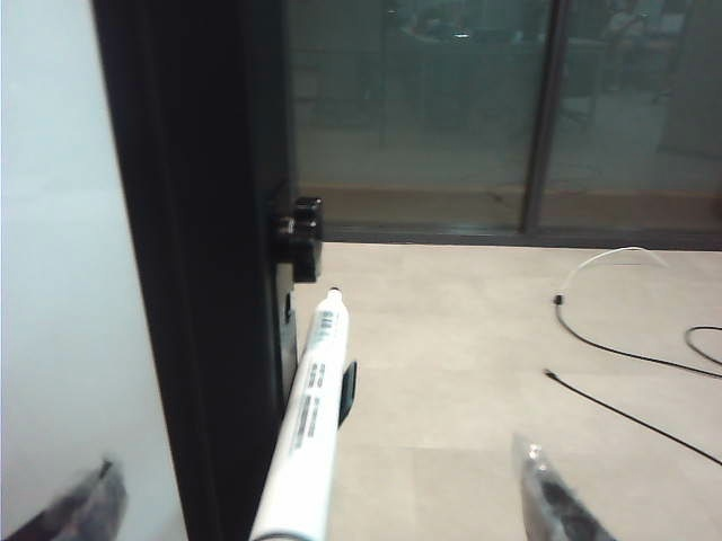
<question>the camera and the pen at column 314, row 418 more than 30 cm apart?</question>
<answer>No.</answer>
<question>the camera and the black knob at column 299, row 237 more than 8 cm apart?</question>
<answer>Yes.</answer>
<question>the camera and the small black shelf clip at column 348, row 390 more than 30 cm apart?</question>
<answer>No.</answer>
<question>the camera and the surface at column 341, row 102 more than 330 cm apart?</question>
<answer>No.</answer>
